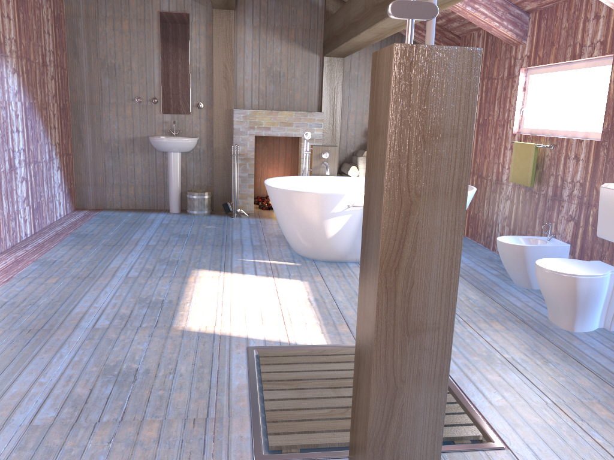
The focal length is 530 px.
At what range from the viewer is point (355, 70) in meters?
6.82

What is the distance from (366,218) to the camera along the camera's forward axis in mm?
1767

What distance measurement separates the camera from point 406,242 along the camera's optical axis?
1.59m

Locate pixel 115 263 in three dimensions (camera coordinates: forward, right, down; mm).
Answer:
(4439, -1599, 278)

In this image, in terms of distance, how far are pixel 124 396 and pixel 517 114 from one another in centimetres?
417

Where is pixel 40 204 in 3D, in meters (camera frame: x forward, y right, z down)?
(5.54, -2.78, -0.27)

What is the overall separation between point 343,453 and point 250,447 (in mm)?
363

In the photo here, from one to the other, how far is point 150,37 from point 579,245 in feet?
17.1

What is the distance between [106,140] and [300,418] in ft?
17.5

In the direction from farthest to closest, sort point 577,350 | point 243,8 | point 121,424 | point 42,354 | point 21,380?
point 243,8 > point 577,350 > point 42,354 > point 21,380 > point 121,424

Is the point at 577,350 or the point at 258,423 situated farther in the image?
the point at 577,350

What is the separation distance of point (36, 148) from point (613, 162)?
5.17m

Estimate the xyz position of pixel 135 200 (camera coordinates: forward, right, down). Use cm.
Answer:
(681, -219, -37)

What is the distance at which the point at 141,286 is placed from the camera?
3896 millimetres

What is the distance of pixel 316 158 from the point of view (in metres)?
5.50

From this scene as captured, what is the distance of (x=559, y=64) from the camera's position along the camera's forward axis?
14.3 feet

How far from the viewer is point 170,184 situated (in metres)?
6.59

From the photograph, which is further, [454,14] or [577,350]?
[454,14]

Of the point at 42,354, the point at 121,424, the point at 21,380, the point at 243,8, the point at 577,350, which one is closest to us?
the point at 121,424

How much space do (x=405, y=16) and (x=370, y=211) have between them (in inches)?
25.1

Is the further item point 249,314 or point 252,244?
point 252,244

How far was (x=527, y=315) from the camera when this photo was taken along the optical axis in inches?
141

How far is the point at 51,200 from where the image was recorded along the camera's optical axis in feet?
19.2
